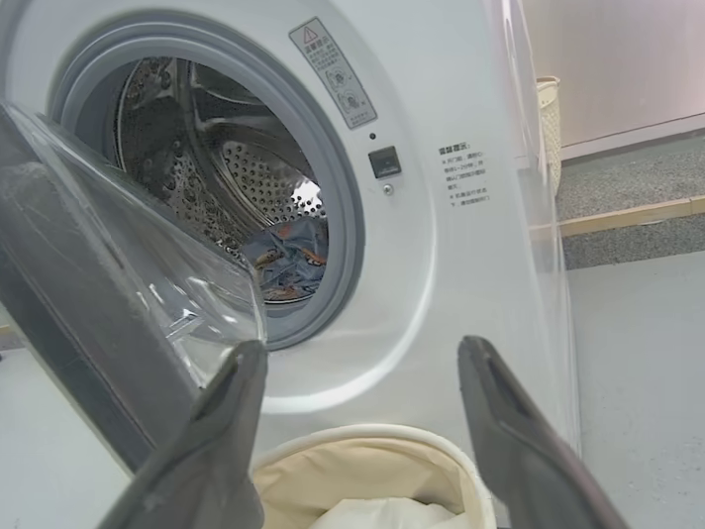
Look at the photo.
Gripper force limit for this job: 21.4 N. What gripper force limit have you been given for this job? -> The gripper force limit is 21.4 N.
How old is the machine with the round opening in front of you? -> I can't tell its age from this photo.
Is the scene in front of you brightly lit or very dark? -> The scene is brightly lit.
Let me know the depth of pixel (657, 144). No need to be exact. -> 44 inches
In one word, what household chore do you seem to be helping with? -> Laundry
